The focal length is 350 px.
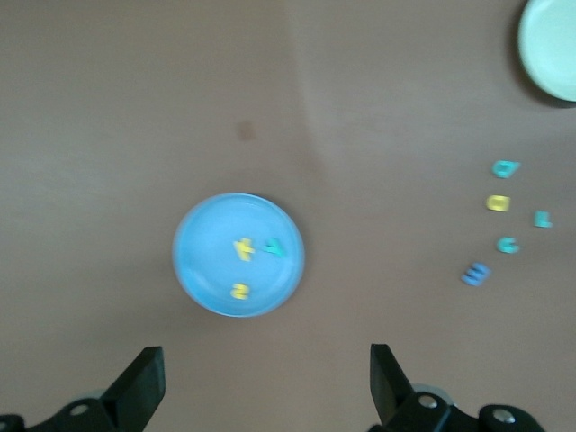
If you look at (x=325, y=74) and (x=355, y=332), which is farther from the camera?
(x=355, y=332)

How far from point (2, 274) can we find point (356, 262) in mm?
589

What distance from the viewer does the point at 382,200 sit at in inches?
22.02

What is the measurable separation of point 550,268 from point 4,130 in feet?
2.978

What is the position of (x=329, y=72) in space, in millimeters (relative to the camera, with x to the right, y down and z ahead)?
(60, -227, 535)

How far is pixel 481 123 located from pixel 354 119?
0.201m

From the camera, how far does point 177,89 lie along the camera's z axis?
539 millimetres

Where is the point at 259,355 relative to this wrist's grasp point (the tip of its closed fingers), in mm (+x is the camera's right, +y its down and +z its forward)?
(-43, 169, 426)

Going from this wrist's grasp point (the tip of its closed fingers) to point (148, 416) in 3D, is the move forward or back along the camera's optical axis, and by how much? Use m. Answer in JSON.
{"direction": "back", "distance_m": 0.034}

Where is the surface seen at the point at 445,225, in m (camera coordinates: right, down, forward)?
(0.251, 0.009, 0.563)

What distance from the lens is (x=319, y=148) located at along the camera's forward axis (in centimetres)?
55.0

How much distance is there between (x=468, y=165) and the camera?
1.807 ft

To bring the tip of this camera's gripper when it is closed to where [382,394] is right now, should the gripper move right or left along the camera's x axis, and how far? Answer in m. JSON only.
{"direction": "right", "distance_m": 0.044}

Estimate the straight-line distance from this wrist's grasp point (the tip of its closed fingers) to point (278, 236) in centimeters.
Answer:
39.8

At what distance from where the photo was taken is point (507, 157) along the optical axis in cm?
54.8

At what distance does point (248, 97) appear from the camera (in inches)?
21.28

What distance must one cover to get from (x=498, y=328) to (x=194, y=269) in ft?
1.687

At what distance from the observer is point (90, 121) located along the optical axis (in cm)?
54.5

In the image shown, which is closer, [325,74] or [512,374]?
[325,74]

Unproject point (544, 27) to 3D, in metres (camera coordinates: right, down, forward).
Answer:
(0.379, -0.287, 0.517)

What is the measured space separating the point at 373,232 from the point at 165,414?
0.477 metres

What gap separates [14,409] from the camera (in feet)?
1.978

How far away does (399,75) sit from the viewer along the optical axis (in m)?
0.535

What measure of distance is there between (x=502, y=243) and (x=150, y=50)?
63.5 cm
